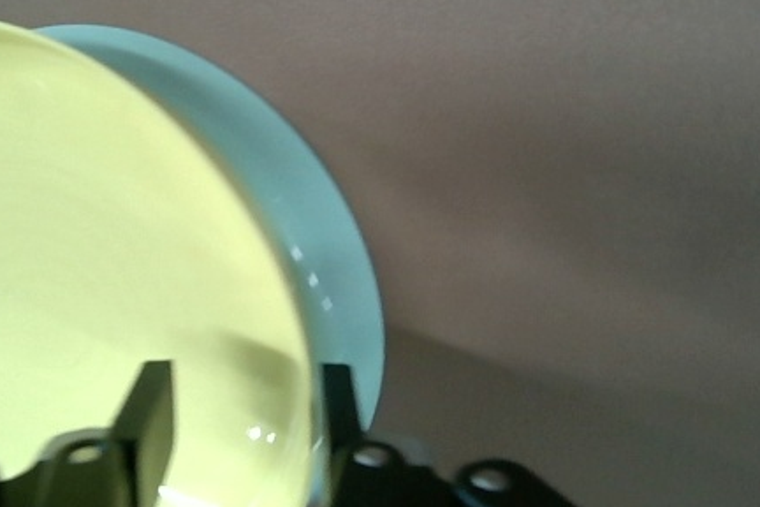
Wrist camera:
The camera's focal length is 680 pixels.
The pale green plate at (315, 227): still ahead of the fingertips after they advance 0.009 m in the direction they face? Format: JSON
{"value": true}
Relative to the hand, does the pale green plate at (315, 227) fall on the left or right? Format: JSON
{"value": "right"}
